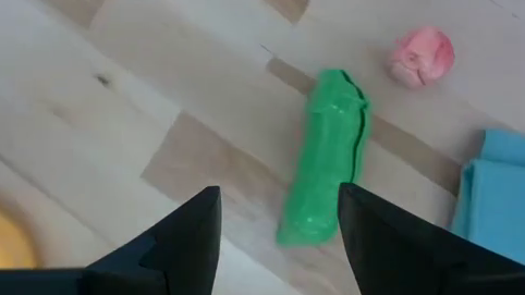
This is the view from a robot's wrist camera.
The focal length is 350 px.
Q1. If this photo were mirrored left to right, would the pink ball end up on the left half?
[A] no [B] yes
A1. [B]

Q2. Suppose I mirror this picture across its horizontal axis. Would the pink ball then appear on the right or left?
[A] left [B] right
A2. [B]

Q3. To remove the part of the blue cloth seen at (523, 205) from the shot by discarding one half, right or left, which half goes?
[A] left [B] right
A3. [B]

Q4. Would a line sliding down from the top of the photo reach the pink ball before the green pea pod?
[A] no [B] yes
A4. [B]

Q5. If only the left half of the picture were blacked out, would the blue cloth seen at (523, 205) be mostly blacked out too?
[A] no [B] yes
A5. [A]

